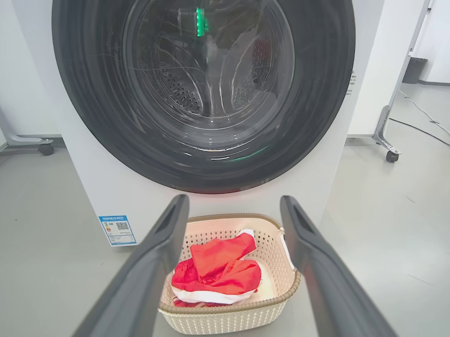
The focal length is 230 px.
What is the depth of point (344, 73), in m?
0.375
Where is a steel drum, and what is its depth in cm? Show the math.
Location: (173, 88)
Edge pixels: (139, 66), (292, 64)
Apparent size = sqrt((292 - 139)^2 + (66 - 64)^2) = 153 px
Physical size: about 27.5 cm
Depth = focal length * physical size / apparent size = 230 * 27.5 / 153 = 41.3 cm
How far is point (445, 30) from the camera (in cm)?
248.6
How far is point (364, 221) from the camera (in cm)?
76.9
